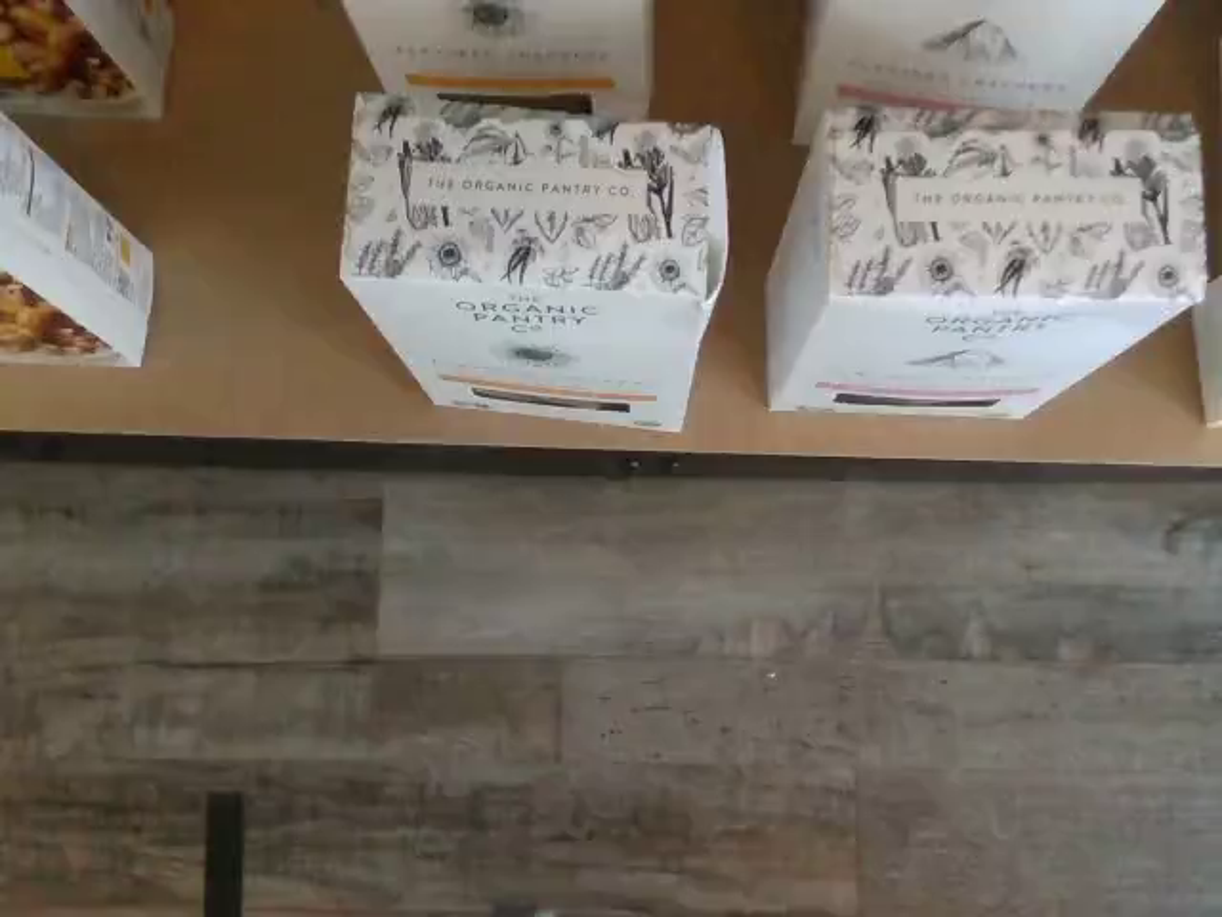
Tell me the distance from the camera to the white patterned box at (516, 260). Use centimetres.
36.9
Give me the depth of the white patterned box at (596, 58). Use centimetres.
49.1
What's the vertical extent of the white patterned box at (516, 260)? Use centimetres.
19.1
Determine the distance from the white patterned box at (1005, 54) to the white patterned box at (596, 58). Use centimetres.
16.7
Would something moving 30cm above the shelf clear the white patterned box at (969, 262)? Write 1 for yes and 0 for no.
1
